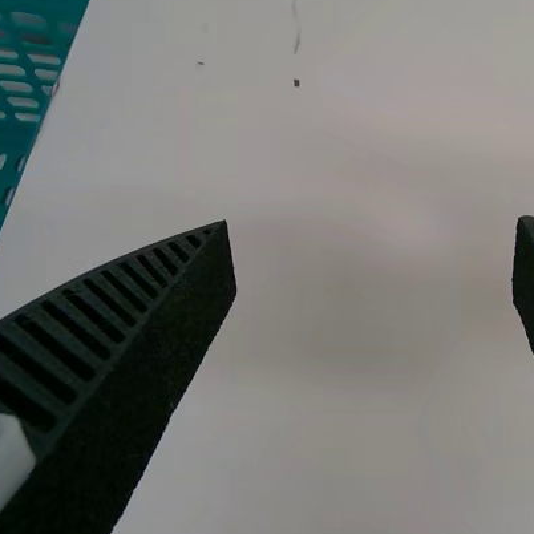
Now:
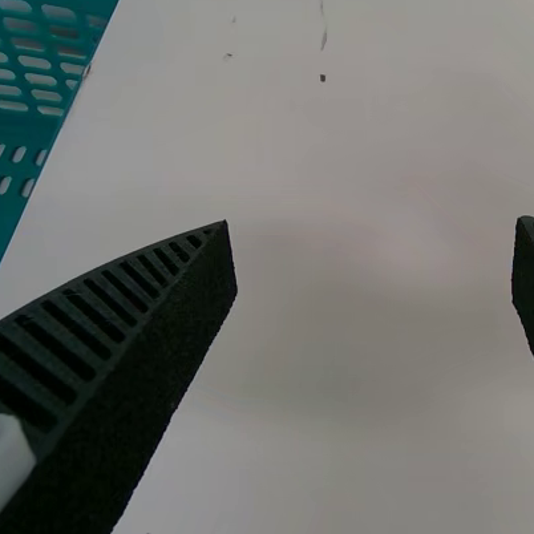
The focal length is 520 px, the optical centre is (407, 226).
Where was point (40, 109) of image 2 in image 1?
[17, 116]
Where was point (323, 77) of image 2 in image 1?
[297, 82]
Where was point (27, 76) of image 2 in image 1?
[1, 83]
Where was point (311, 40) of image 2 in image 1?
[285, 43]
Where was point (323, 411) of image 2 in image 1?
[307, 420]
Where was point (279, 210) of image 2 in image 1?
[258, 221]
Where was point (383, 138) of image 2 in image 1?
[360, 142]
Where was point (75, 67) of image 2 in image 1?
[49, 73]
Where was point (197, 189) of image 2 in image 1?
[175, 204]
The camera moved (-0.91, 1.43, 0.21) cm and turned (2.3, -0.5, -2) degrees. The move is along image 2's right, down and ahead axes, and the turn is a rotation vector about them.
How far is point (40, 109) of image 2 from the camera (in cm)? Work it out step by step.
In image 1: (17, 116)
Lens distortion: too large to triangulate
Estimated depth ≈ 48.6 cm
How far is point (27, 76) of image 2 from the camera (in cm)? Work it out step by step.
In image 1: (1, 83)
Lens distortion: too large to triangulate
Estimated depth ≈ 45.7 cm
